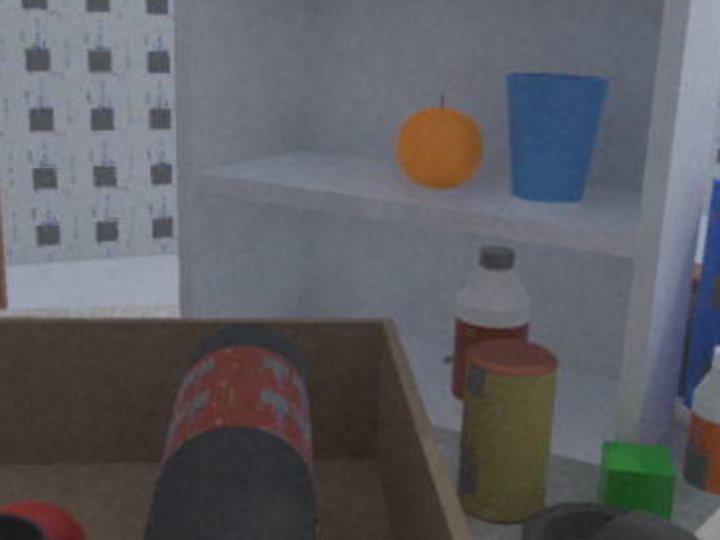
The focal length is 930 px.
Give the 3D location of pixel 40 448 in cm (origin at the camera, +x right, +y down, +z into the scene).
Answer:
(-24.5, 13.7, 73.4)

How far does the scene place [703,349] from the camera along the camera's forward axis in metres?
0.853

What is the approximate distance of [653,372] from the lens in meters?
0.730

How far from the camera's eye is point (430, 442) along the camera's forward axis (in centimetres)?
52.6

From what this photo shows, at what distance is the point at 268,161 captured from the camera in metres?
0.940

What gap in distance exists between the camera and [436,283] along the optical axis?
0.973 metres

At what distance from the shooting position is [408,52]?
93.2cm

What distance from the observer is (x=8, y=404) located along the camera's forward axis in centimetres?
72.2

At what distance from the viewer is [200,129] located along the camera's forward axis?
0.860 m

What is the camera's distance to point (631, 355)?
27.31 inches
